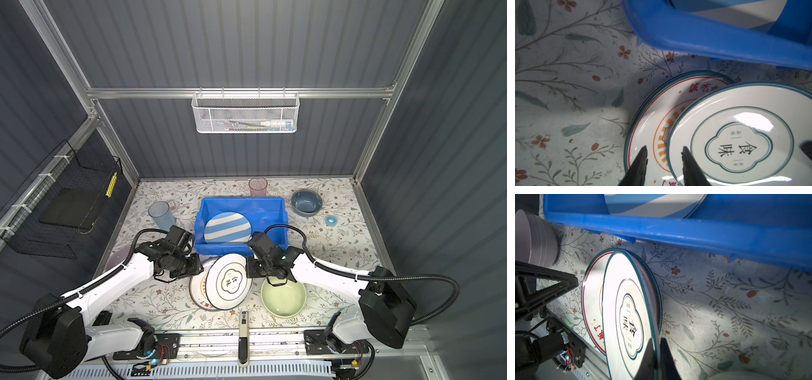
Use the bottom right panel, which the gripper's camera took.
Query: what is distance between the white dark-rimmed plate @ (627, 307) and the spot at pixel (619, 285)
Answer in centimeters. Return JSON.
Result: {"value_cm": 3.5}
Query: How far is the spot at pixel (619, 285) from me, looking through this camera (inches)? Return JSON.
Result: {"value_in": 6.5}
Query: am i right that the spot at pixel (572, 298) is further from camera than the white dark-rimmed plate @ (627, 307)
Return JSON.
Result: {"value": true}
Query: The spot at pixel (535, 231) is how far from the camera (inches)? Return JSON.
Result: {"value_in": 10.3}
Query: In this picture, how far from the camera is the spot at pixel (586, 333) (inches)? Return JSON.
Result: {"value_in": 11.4}
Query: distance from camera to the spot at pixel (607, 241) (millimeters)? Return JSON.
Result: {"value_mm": 234}
